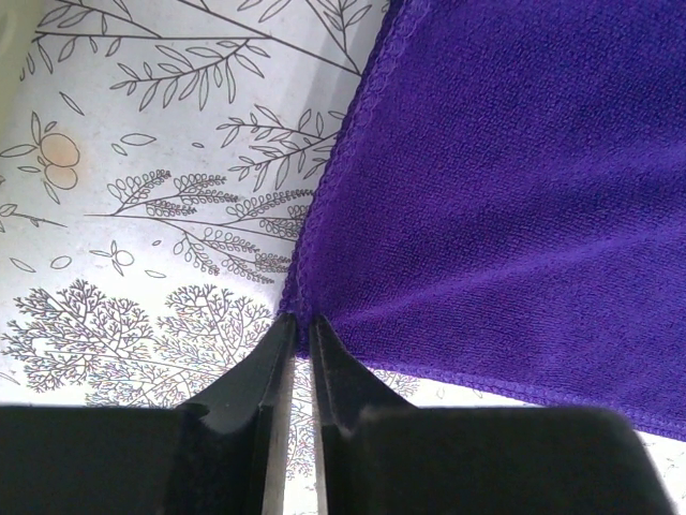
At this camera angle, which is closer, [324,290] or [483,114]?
[483,114]

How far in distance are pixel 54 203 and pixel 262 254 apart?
2.48 inches

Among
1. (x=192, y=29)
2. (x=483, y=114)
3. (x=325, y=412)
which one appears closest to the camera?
(x=325, y=412)

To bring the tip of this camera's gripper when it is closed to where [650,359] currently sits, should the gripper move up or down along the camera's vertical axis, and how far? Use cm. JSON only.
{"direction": "down", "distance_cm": 2.0}

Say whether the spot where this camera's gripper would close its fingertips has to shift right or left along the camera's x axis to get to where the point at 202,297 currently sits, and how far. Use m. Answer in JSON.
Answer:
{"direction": "left", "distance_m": 0.034}

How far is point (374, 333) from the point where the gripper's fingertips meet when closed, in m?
0.028

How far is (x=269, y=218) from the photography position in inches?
5.51

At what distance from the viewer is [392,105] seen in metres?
0.127

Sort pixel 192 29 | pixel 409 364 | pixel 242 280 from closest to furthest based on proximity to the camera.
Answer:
pixel 192 29
pixel 242 280
pixel 409 364

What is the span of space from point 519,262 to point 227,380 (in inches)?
4.17

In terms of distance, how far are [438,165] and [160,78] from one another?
80 millimetres

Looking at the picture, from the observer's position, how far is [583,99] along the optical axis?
0.132 metres

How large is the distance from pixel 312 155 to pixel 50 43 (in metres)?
0.071

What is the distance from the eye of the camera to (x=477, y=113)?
131 mm

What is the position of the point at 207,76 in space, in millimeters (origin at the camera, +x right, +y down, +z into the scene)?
(-35, -47, 116)

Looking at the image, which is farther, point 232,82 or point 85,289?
point 85,289

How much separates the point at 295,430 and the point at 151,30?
0.157 m

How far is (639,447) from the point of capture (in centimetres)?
3.4

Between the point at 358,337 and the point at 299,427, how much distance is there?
0.059m

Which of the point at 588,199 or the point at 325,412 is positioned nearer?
the point at 325,412

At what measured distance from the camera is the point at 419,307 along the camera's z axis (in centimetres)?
16.0

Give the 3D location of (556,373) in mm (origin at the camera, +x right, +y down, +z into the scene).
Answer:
(83, 45, 184)

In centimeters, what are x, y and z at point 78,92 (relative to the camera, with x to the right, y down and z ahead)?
(-6.8, -4.3, 11.4)

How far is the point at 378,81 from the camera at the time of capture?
0.121 metres

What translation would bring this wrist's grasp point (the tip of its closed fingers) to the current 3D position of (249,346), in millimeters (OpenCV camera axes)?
(-21, 11, 18)

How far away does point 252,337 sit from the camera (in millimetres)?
164

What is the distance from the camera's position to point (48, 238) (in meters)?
0.134
